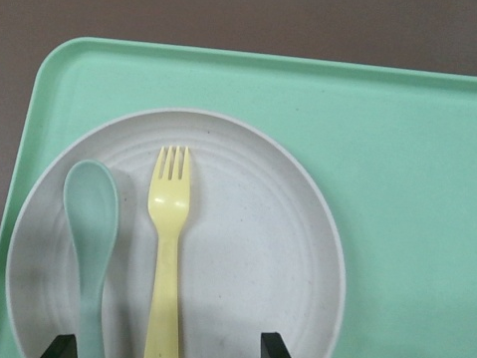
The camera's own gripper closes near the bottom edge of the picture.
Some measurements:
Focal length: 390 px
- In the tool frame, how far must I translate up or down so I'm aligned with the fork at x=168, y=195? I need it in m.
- It's 0.058 m up.
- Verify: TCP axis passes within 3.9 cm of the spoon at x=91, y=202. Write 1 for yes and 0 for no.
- 0
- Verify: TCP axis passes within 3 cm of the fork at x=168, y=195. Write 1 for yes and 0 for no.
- 0
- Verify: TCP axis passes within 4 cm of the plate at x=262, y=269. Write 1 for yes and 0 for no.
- 0
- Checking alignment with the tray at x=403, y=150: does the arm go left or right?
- My answer: right.
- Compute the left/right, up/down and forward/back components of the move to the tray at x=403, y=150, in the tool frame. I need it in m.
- Go 0.135 m right, 0.086 m up and 0.072 m forward.
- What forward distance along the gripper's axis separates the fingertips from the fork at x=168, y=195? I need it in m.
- About 0.072 m along the axis.
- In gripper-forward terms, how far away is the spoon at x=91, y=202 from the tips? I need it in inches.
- Approximately 2.7 in.
